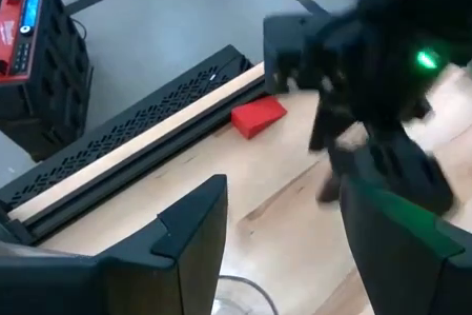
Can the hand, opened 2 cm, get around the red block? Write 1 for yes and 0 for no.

0

